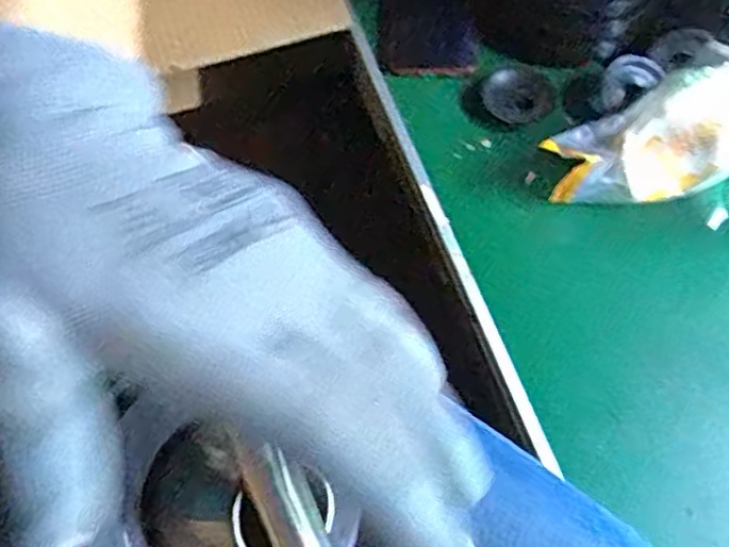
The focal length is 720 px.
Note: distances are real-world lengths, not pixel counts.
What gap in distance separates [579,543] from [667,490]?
178 mm

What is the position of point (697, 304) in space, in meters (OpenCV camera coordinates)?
(0.248, 0.023, 0.533)

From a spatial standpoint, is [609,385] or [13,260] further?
[609,385]

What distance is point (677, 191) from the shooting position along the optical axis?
535 millimetres

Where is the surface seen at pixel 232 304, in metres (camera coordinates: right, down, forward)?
(-0.033, 0.008, 0.181)

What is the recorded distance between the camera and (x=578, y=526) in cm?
32.7

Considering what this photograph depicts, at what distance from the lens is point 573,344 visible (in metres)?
0.527

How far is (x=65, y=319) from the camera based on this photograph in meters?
0.170

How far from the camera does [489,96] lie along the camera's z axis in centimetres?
60.6

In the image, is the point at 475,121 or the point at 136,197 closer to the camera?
the point at 136,197

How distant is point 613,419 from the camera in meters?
0.495

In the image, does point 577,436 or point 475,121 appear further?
point 475,121

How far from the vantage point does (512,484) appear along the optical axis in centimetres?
34.0

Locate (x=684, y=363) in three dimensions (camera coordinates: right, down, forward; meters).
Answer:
(0.230, 0.065, 0.514)

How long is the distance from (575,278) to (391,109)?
0.686 feet

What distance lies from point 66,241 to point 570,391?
407mm

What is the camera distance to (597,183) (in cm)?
54.5

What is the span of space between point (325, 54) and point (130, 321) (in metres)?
0.543

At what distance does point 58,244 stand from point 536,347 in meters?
0.407

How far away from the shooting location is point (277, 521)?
0.232 m

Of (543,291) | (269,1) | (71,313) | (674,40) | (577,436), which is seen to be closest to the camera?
(71,313)

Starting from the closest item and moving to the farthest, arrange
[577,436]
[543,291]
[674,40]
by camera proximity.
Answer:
1. [577,436]
2. [543,291]
3. [674,40]

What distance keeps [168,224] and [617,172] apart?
425 mm
